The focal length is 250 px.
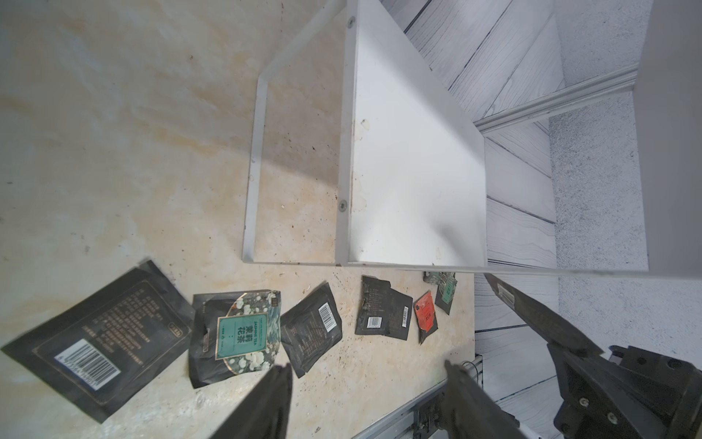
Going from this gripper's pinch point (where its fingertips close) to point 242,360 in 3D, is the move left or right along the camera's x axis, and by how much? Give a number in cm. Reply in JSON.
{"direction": "left", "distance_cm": 12.1}

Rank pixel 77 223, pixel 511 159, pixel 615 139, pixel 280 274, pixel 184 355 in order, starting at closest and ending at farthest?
pixel 77 223 < pixel 184 355 < pixel 280 274 < pixel 615 139 < pixel 511 159

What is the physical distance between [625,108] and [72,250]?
105.0 cm

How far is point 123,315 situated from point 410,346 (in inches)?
17.50

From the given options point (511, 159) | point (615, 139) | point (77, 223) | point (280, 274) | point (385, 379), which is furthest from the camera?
point (511, 159)

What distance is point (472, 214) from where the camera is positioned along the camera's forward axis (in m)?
0.319

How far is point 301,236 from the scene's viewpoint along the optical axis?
321mm

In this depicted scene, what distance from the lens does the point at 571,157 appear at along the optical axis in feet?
2.304

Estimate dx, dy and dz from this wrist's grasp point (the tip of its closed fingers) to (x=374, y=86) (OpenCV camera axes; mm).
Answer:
(12, -155, 91)

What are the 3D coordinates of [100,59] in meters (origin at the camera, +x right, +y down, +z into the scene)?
(-0.204, -0.128, 0.194)

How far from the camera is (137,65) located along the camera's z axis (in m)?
0.210

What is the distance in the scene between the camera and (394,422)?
0.442m

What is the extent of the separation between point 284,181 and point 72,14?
196 mm

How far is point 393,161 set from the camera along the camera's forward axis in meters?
0.199

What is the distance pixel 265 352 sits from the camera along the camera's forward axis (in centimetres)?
27.3

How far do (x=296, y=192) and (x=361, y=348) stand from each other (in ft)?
0.812

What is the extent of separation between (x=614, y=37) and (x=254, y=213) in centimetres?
82.1

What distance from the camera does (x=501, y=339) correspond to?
30.01 inches

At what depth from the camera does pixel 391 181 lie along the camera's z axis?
0.195m

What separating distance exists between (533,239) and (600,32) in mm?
474

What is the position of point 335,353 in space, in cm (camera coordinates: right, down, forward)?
(-3.4, 16.2, 35.4)

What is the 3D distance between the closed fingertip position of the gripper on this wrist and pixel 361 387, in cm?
34.1

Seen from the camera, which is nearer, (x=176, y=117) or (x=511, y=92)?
(x=176, y=117)

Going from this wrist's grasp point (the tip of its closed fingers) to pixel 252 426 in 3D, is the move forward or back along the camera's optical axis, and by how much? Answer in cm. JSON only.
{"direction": "back", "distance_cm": 3.2}

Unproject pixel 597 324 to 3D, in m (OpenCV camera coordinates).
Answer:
(0.607, 0.217, 0.626)

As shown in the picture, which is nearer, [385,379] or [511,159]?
[385,379]

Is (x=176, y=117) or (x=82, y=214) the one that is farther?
(x=176, y=117)
